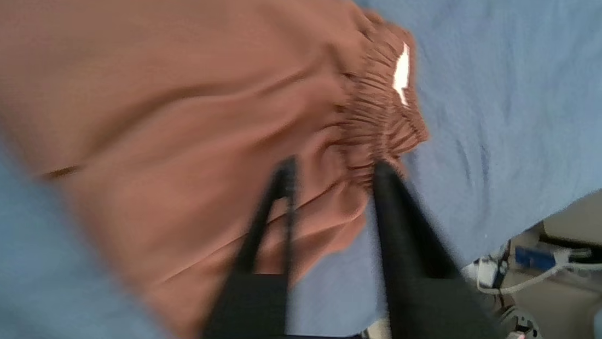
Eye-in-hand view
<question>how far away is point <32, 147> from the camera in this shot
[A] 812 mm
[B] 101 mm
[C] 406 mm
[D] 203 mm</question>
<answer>[D] 203 mm</answer>
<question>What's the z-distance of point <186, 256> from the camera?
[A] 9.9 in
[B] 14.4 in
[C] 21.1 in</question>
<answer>[A] 9.9 in</answer>
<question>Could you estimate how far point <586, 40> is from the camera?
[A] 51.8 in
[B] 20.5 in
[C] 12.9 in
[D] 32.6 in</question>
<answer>[B] 20.5 in</answer>
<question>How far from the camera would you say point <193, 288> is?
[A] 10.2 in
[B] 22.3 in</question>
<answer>[A] 10.2 in</answer>
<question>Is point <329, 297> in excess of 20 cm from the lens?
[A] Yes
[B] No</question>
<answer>[A] Yes</answer>
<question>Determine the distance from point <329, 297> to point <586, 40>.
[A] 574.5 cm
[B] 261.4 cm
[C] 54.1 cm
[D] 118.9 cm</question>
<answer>[C] 54.1 cm</answer>
